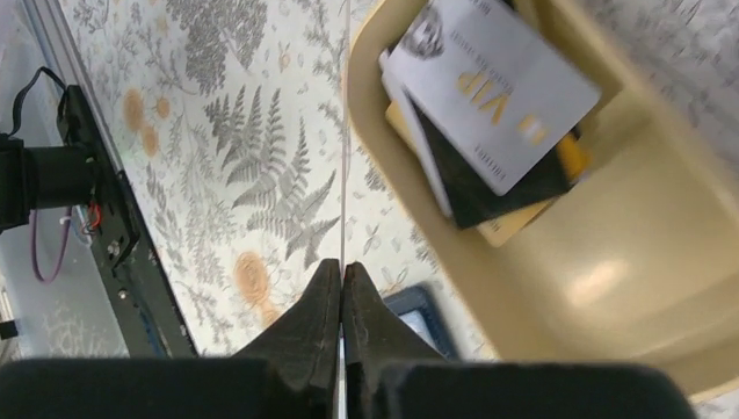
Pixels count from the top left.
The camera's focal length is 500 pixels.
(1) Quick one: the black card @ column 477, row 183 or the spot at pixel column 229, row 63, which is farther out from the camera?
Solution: The spot at pixel column 229, row 63
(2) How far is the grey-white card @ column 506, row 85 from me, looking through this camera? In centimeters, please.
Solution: 20.1 centimeters
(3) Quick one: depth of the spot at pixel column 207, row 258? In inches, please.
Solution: 16.0 inches
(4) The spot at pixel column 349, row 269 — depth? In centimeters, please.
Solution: 13.1 centimeters
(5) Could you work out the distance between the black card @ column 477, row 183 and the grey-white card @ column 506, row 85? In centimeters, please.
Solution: 4.2 centimeters
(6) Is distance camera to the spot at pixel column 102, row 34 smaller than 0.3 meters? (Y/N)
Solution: N
